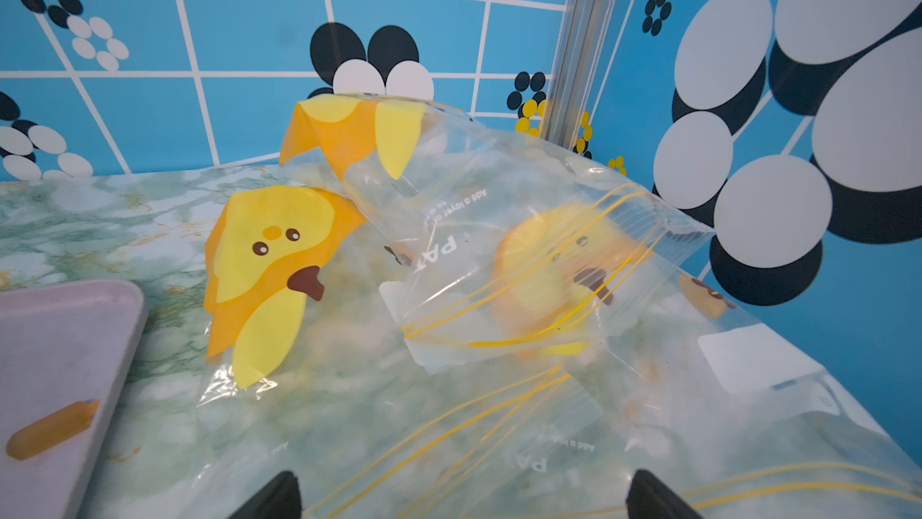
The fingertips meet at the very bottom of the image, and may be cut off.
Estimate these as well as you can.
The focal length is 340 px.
Looking at the image, is the ziploc bag seen at (795,475) situated on the gripper's left or right?
=> Right, as far as I can tell.
How far should the end effector advance along its axis to be level with the ziploc bag seen at (795,475)?
=> 6 cm.
